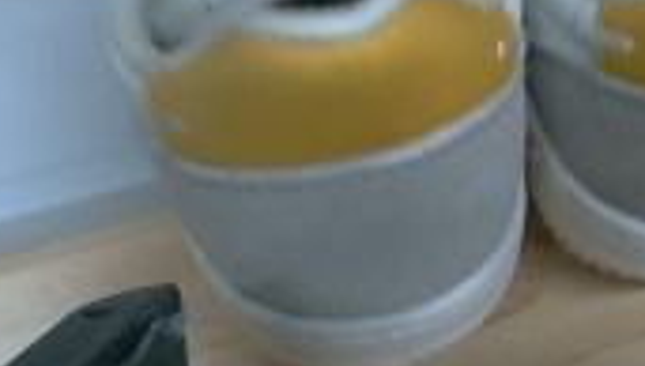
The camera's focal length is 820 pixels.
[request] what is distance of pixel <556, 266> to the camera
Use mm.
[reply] Its depth is about 169 mm.
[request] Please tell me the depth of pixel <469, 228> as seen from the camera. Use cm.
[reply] I'd estimate 12.1 cm.
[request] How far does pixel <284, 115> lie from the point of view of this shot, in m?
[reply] 0.106 m.
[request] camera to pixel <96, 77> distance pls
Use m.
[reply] 0.195 m.
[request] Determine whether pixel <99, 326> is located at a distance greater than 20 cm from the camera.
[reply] no
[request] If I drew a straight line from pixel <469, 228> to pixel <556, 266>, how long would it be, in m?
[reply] Around 0.057 m.
